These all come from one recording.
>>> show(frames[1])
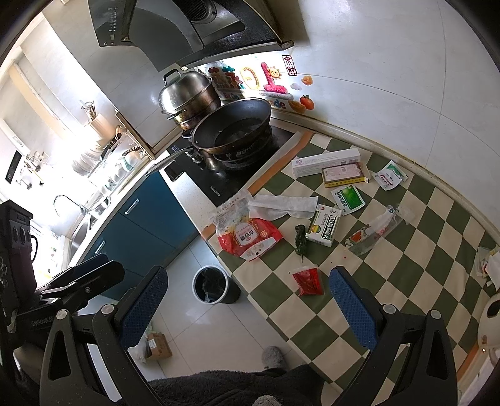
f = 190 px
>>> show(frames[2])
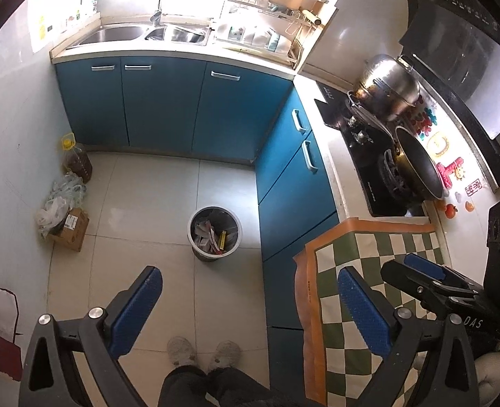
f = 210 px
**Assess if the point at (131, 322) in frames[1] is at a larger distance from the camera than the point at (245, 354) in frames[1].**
nope

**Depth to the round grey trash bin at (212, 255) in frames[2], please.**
The round grey trash bin at (212, 255) in frames[2] lies at roughly 0.854 m from the camera.

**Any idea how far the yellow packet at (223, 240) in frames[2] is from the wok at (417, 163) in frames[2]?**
A string stretched from the yellow packet at (223, 240) in frames[2] to the wok at (417, 163) in frames[2] would measure 0.949 m.

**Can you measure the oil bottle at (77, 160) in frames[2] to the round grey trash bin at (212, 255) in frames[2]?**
The distance separating the oil bottle at (77, 160) in frames[2] and the round grey trash bin at (212, 255) in frames[2] is roughly 0.911 m.

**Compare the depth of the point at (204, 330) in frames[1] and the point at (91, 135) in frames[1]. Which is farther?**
Of the point at (204, 330) in frames[1] and the point at (91, 135) in frames[1], the camera is farther from the point at (204, 330) in frames[1].

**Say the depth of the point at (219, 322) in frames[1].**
The distance from the camera to the point at (219, 322) in frames[1] is 1.150 m.

